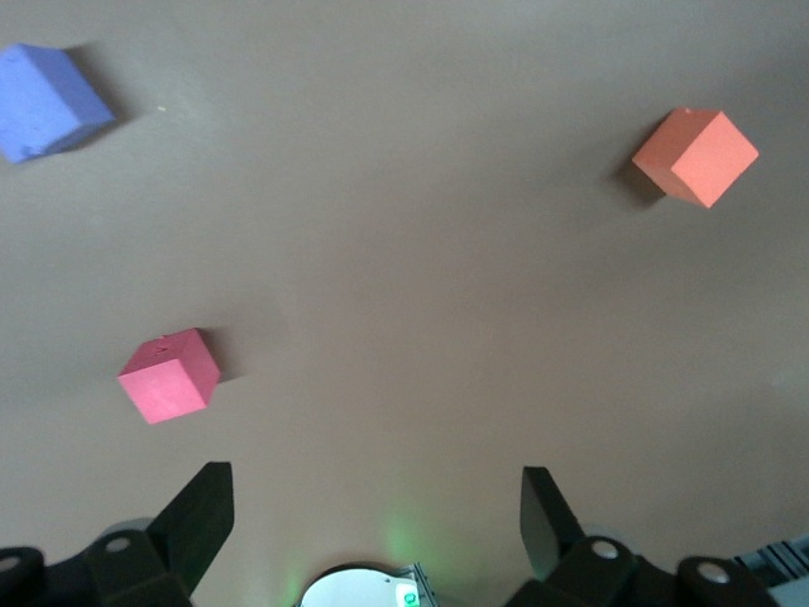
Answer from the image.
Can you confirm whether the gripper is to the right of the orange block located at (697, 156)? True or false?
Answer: False.
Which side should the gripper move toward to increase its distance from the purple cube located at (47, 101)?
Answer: Right.
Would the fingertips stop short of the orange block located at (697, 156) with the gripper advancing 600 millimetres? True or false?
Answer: False.
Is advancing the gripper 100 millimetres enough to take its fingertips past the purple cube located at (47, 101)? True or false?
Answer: False.
